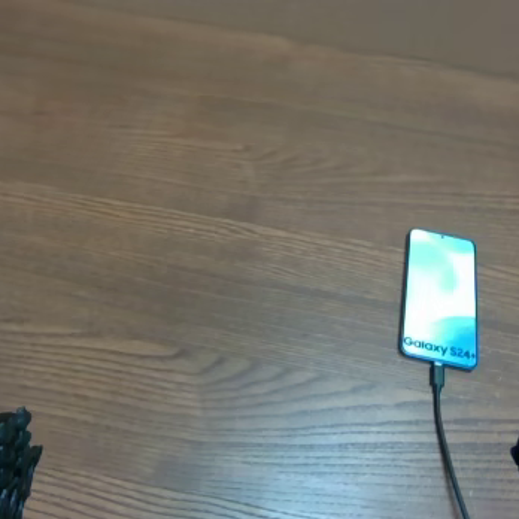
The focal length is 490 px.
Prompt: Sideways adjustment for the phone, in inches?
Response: right 7.1

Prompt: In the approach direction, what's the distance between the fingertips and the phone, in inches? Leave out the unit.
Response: 14.3

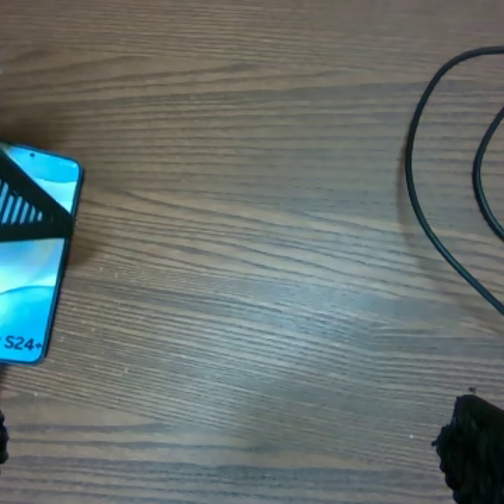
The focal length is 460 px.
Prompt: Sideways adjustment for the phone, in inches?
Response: left 6.5

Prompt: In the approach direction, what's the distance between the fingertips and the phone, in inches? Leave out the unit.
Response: 8.2

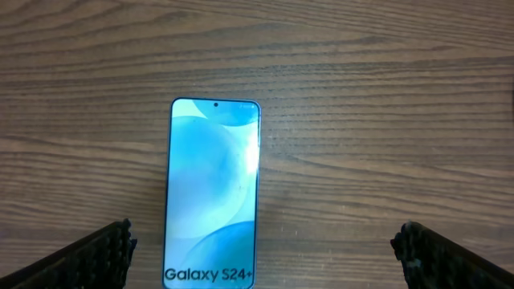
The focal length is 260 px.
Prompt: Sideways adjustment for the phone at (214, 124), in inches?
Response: left 1.4

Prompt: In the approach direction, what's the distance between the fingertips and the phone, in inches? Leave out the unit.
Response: 5.2

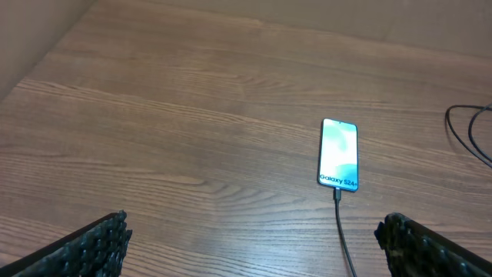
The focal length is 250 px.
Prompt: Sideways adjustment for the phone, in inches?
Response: right 7.3

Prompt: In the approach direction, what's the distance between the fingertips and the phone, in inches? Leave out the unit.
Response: 14.3

